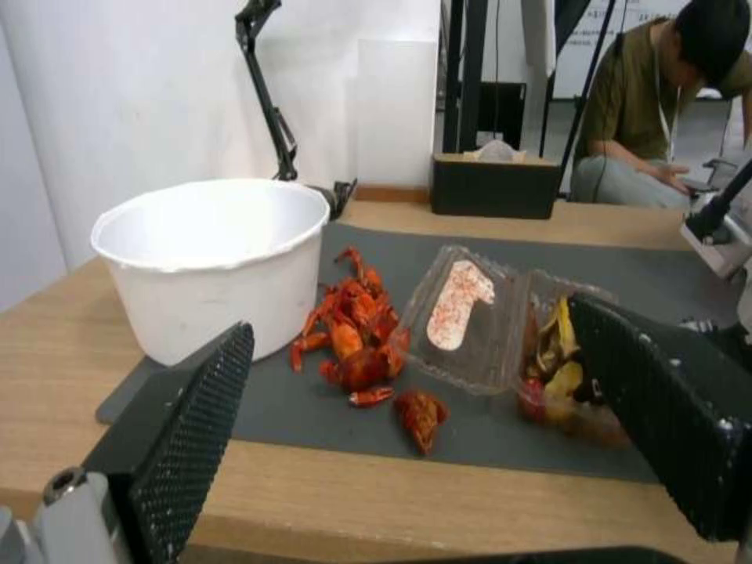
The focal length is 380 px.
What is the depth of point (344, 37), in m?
0.76
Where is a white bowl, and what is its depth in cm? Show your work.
Location: (244, 263)
Edges: (113, 277), (318, 264)
Apparent span = √((318 − 113)² + (277 − 264)²) = 205 px
Real span ≈ 17.7 cm
Distance = focal length × real span ÷ apparent span = 380 × 17.7 ÷ 205 = 32.8 cm
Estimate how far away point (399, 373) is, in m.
0.35
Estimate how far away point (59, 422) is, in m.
0.31
